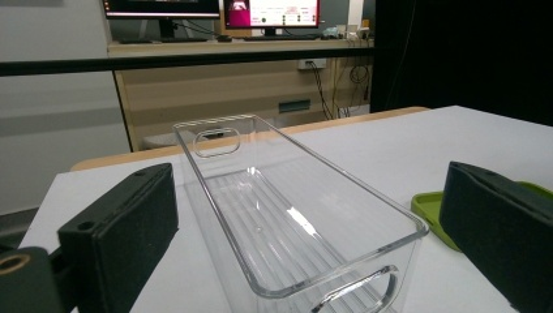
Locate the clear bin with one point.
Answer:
(287, 215)

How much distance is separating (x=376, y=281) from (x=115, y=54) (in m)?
1.37

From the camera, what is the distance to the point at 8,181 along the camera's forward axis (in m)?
1.18

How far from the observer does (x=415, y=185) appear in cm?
33.5

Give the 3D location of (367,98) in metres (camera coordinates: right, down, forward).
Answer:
(0.609, -0.391, 1.917)

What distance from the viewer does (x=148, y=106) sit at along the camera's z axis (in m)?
1.35

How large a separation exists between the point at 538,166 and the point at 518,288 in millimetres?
429

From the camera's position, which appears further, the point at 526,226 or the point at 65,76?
the point at 65,76

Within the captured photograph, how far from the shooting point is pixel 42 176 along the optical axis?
1.23m

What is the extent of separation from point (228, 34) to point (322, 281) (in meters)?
1.88

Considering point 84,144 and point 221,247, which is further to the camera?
point 84,144

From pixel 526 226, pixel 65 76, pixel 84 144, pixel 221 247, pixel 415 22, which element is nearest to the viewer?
pixel 526 226

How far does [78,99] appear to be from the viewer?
1.19m

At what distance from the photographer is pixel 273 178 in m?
0.33

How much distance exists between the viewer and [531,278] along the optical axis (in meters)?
0.06

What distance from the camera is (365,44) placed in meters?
1.70

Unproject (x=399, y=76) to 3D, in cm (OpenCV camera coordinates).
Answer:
(65.7, -42.9, 151.2)

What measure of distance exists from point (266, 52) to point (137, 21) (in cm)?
116.6
